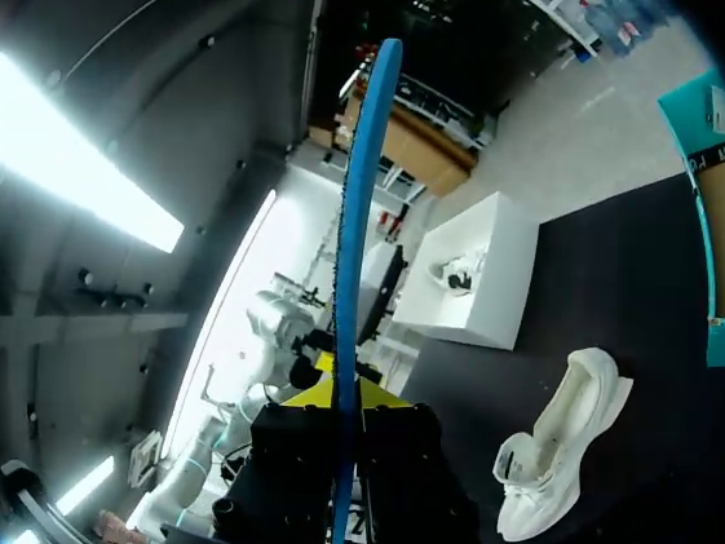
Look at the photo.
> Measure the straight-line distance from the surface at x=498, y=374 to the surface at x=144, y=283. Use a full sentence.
Going straight from the surface at x=498, y=374 to the surface at x=144, y=283 covers 418 cm.
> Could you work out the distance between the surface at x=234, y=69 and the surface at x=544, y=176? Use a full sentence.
The straight-line distance between the surface at x=234, y=69 and the surface at x=544, y=176 is 377 cm.
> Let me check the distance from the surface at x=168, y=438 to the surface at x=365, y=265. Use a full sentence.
Taking depth into account, the surface at x=168, y=438 and the surface at x=365, y=265 are 510 cm apart.
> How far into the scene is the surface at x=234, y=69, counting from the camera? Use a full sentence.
The photo places the surface at x=234, y=69 at a depth of 261 cm.
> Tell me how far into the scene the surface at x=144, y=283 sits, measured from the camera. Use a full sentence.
The camera sees the surface at x=144, y=283 at a depth of 297 cm.
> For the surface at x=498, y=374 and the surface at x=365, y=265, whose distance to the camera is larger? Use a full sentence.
Of the surface at x=498, y=374 and the surface at x=365, y=265, the more distant from the viewpoint is the surface at x=365, y=265.
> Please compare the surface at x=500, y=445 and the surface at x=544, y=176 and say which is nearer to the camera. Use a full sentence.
The surface at x=500, y=445 and the surface at x=544, y=176 differ in depth, and the closer of them is the surface at x=500, y=445.
